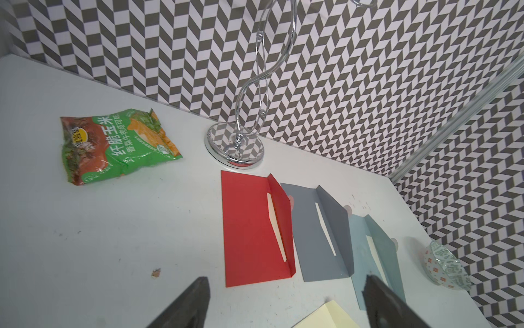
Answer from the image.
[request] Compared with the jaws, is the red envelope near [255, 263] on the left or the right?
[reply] I'd say left.
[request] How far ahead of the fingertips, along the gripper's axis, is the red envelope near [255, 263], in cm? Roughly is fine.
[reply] About 15 centimeters.
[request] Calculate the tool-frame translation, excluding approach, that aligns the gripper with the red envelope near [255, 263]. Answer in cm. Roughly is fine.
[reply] It's 4 centimeters to the left and 18 centimeters down in the gripper's frame.
